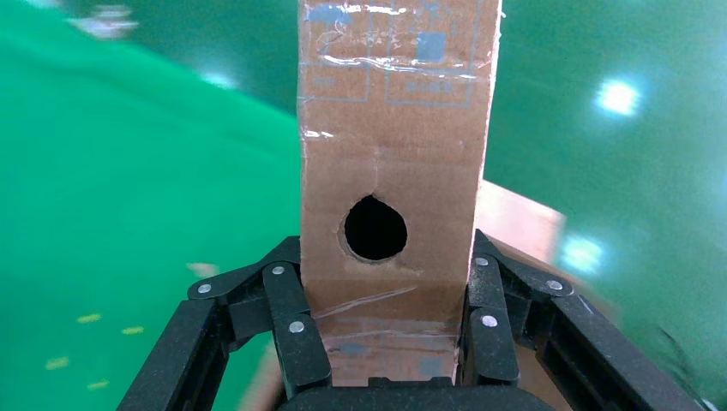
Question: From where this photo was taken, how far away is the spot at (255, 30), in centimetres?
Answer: about 50.6cm

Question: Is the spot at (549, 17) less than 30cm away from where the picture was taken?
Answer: no

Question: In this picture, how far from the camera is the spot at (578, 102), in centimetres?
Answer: about 56.2cm

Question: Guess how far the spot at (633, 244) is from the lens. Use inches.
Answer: about 21.3in

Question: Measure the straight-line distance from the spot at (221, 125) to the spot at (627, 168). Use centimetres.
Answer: about 58.3cm

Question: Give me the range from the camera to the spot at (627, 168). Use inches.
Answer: about 21.9in

